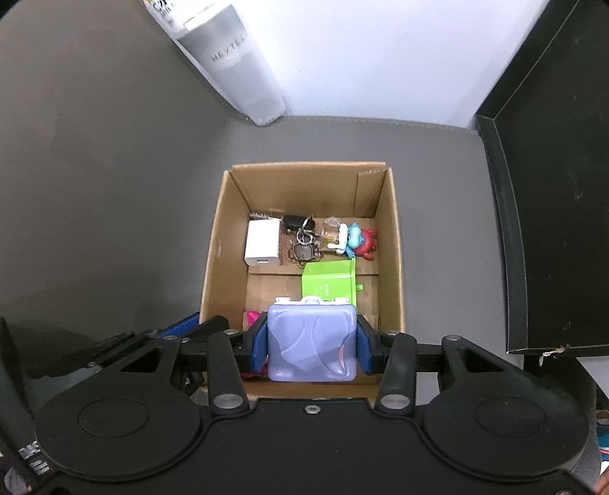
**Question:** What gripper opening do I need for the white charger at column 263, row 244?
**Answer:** 1.6in

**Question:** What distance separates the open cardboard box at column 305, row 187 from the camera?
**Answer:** 10.7in

